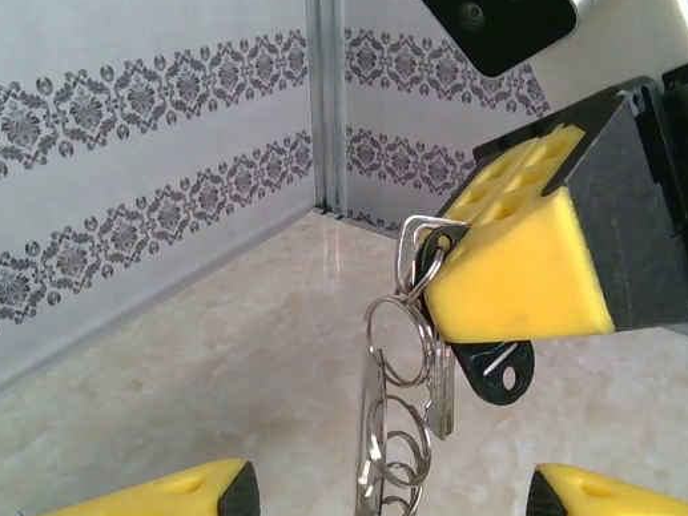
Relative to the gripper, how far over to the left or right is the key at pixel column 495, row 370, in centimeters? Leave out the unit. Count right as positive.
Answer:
2.6
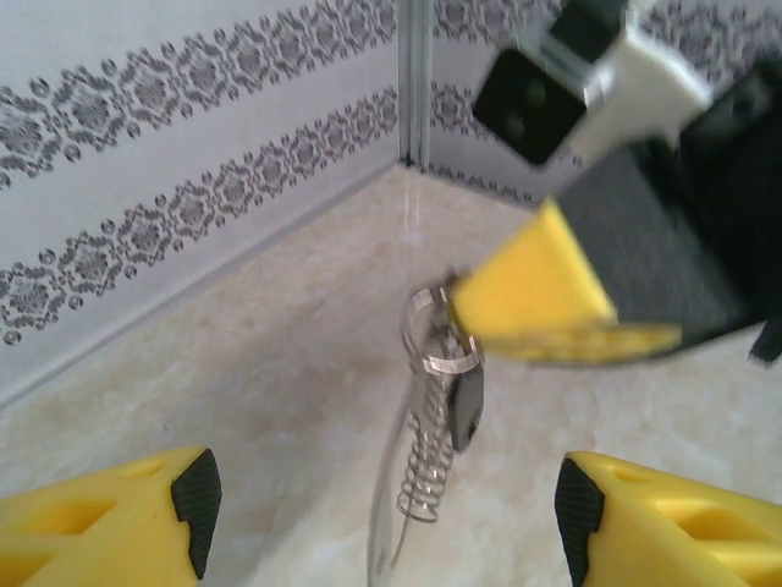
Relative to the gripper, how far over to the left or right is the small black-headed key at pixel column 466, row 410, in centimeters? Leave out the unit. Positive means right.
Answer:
2.6
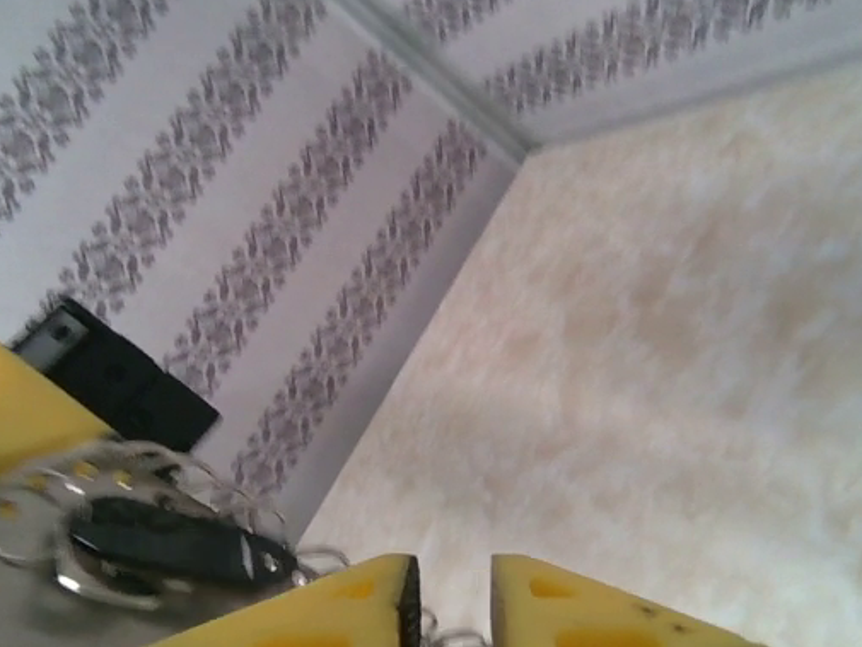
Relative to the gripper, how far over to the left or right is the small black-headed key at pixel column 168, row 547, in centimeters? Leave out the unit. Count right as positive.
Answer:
-5.7
